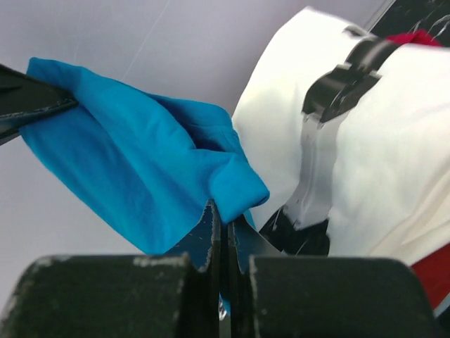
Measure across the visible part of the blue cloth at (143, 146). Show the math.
Actual size ≈ 10.4 cm
Edges: (119, 233), (158, 96)
Size in pixels = sqrt((158 - 119)^2 + (233 - 96)^2) = 142 px
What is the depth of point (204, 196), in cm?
14.8
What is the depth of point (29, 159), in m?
0.326
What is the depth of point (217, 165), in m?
0.140
